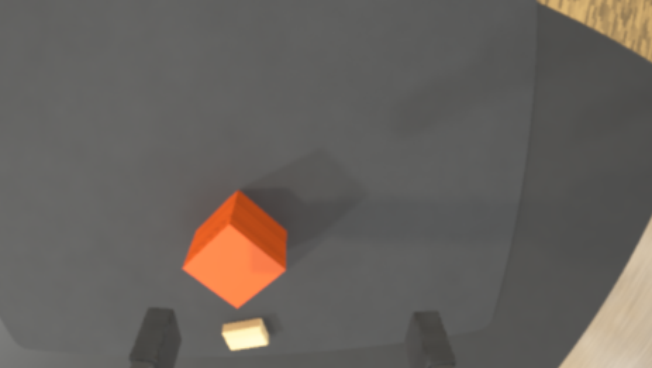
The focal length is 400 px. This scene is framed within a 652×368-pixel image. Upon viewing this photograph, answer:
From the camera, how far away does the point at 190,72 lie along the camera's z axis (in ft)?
0.606

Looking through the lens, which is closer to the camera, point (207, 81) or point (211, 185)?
point (207, 81)

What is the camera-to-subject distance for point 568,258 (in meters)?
0.261

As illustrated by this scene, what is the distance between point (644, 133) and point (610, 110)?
0.044 metres

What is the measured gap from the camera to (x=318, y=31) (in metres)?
0.182

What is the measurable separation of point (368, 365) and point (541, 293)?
14.8 cm

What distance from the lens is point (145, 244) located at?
0.224 metres

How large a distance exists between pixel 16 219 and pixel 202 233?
0.454 ft

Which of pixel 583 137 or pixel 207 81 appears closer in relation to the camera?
pixel 207 81

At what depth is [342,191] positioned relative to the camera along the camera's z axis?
0.719ft

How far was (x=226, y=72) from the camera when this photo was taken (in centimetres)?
18.7

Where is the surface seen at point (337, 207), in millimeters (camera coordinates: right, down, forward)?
(6, 13, 223)

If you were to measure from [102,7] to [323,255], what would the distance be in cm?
18.6

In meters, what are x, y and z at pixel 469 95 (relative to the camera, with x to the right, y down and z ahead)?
(0.077, -0.048, 0.201)

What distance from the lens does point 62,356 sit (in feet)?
0.879

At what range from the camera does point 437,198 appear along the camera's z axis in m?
0.226
